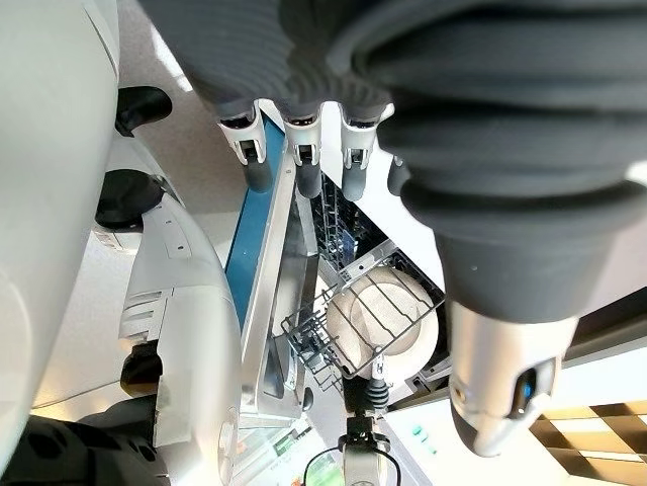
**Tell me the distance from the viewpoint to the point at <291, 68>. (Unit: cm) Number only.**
7

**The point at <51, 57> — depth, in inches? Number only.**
6

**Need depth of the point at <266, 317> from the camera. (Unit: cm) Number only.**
44

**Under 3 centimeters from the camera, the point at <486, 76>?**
No.

